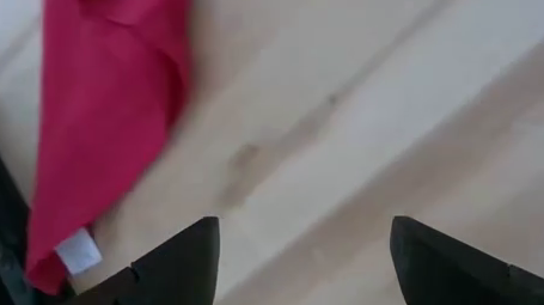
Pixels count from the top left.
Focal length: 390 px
- Which horizontal direction should the small white tag at pixel (77, 250) be moved so that it is in the centre of the image, not off to one side?
= right
- Which sideways move, left or right, gets the gripper away from the red cloth at pixel (117, 0)?
= right
- would the gripper's fingertips end up short of the red cloth at pixel (117, 0) after going 30 cm forward?
= No.
